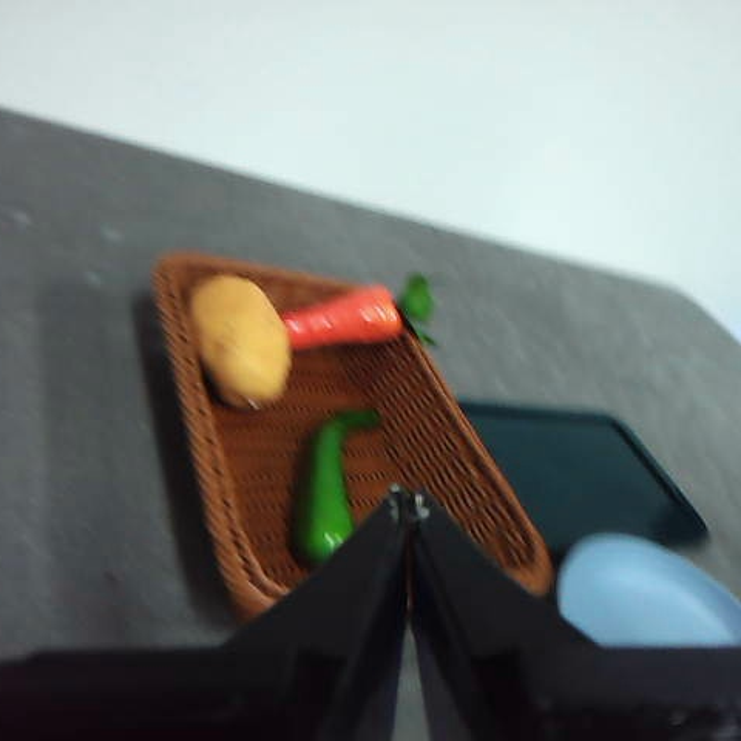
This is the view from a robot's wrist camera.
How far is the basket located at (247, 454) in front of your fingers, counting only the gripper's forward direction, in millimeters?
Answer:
Roughly 269 mm ahead of the tips.
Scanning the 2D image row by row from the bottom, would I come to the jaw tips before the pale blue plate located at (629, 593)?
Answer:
No.
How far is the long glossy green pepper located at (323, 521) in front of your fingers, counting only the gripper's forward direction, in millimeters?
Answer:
Roughly 209 mm ahead of the tips.
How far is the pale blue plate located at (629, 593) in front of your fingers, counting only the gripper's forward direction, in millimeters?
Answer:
Roughly 306 mm ahead of the tips.
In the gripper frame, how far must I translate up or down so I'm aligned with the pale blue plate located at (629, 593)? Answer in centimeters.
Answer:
The TCP, moving up or down in the gripper's frame to center on the pale blue plate located at (629, 593), needs to go 25.7 cm down.
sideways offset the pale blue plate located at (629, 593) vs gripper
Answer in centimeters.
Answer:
My estimate is 16.0 cm to the right.
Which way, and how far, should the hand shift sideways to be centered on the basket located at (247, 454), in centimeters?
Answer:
Around 9.8 cm to the left.
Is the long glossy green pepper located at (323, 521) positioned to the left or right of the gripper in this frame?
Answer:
I'm going with left.
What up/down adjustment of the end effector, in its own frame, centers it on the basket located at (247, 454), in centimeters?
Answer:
The up/down move of the end effector in its own frame that lines it up with the basket located at (247, 454) is 12.6 cm down.
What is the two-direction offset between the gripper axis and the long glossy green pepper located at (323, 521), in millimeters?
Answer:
It's 46 mm to the left and 135 mm down in the gripper's frame.
